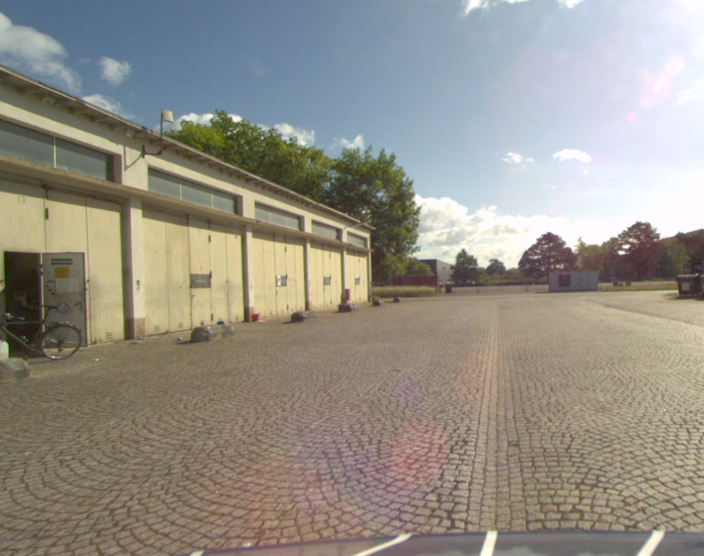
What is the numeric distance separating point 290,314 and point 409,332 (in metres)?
9.75

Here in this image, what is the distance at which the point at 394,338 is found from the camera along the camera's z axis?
1414 centimetres

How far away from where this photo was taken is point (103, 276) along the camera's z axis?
14.4 meters

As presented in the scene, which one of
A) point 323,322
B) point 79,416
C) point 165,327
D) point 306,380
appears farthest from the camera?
point 323,322

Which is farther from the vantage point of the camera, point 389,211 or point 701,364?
point 389,211

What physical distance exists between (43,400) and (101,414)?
1573 mm

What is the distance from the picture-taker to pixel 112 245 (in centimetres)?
1467

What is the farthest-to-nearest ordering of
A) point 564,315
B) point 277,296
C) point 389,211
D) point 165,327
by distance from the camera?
point 389,211
point 277,296
point 564,315
point 165,327

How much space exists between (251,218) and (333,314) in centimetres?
656

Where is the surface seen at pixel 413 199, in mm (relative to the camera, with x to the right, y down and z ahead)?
(5544, -6666, 42031)

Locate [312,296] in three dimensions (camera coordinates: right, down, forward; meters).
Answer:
(-1.61, 0.99, 26.70)

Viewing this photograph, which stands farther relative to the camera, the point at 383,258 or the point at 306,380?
the point at 383,258

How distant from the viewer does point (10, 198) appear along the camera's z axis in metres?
12.2

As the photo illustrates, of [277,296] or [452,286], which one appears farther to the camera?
[452,286]

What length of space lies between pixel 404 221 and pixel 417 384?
3380 cm

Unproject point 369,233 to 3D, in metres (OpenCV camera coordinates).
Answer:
(1.69, -3.28, 37.41)

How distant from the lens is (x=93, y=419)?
7.12 meters

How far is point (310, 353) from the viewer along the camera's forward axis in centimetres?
1187

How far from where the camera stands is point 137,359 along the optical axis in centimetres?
1243

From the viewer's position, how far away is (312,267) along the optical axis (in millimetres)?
26866

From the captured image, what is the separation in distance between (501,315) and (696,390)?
16630 mm

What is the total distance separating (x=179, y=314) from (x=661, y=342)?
13.9 meters

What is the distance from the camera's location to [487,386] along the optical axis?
7487mm
